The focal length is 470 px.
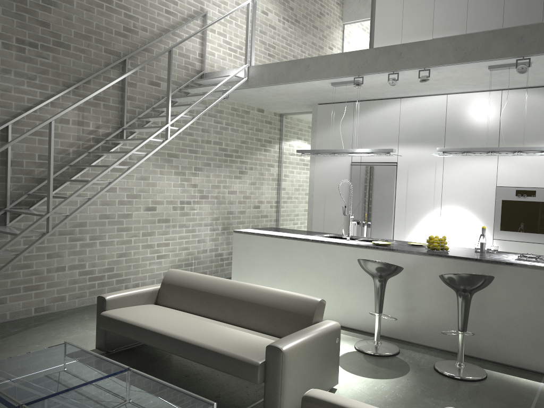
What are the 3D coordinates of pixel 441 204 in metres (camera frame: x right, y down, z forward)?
(2.39, 0.00, 6.64)

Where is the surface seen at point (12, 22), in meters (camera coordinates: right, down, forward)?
(-2.76, -1.93, 5.01)

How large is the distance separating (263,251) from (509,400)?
327 cm

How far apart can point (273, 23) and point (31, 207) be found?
218 inches

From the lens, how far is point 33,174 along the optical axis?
17.3 ft

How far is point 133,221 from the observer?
21.0ft

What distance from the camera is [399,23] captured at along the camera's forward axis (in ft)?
30.1

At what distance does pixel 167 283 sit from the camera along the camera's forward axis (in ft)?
15.4

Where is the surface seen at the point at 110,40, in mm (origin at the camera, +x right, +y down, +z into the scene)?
(-2044, -2071, 5974)

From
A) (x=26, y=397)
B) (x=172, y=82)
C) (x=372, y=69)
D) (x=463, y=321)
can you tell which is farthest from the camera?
(x=172, y=82)

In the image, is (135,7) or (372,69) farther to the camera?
(135,7)

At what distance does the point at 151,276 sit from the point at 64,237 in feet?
4.88

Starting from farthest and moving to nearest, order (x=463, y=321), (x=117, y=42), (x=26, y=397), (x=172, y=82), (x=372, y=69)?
(x=172, y=82) > (x=117, y=42) > (x=372, y=69) > (x=463, y=321) > (x=26, y=397)

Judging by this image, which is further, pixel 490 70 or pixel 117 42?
pixel 117 42

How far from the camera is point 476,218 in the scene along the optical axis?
6.37 m

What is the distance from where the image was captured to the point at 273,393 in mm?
3139

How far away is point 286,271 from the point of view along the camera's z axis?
5.91 metres

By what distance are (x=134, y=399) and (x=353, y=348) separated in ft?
8.24

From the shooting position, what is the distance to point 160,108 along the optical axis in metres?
6.40

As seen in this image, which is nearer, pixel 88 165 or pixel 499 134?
pixel 88 165

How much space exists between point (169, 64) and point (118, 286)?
2955 mm

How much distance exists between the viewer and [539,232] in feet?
19.4

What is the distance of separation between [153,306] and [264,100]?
14.1 feet
